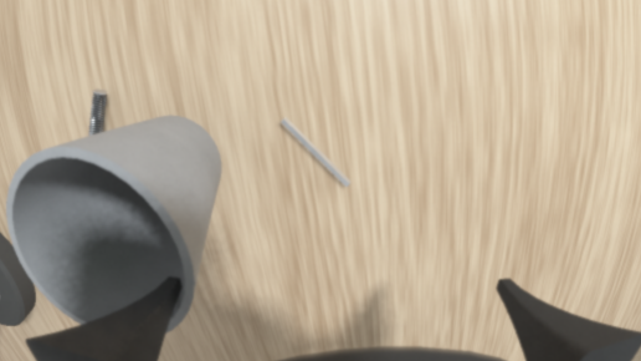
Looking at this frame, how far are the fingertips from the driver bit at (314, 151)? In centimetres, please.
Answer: 7.7 cm
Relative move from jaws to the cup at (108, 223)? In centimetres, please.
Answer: left: 10.2 cm, up: 0.1 cm, forward: 3.6 cm
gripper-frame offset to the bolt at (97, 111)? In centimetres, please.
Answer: left: 11.5 cm, up: 4.6 cm, forward: 6.4 cm
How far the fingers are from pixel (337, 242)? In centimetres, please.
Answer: 8.1 cm
